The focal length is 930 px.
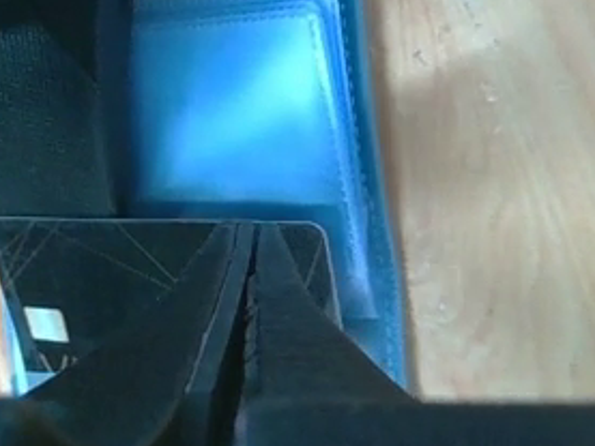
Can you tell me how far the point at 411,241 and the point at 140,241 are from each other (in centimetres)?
5.6

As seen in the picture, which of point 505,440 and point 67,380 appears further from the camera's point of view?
point 67,380

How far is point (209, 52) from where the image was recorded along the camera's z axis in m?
0.182

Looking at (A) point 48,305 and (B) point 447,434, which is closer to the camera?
(B) point 447,434

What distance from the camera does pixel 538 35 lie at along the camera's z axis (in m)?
0.170

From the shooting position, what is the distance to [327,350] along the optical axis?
0.093 meters

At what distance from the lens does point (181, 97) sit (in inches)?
7.37

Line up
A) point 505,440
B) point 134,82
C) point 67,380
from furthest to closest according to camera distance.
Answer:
1. point 134,82
2. point 67,380
3. point 505,440

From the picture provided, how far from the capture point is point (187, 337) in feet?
0.317

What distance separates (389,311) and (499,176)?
3.5 cm

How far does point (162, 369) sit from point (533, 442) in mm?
58

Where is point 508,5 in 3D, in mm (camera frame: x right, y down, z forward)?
(40, -41, 171)

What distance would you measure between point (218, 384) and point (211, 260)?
0.041m

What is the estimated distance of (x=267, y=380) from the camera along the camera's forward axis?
0.084 m

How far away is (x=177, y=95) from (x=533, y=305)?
0.269ft

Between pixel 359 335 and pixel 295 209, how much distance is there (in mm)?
28

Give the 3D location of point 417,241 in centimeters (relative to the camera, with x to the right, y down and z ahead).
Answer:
(2.4, 0.3, 18.8)

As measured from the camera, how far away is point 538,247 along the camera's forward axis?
7.03 inches

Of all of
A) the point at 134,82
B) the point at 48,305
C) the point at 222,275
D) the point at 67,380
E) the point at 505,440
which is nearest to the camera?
the point at 505,440

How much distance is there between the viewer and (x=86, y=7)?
0.552 ft

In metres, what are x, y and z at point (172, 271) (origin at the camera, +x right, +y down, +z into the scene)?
(-0.026, 0.010, 0.195)

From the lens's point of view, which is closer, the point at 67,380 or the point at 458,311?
the point at 67,380

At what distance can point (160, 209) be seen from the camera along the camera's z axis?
0.196 metres
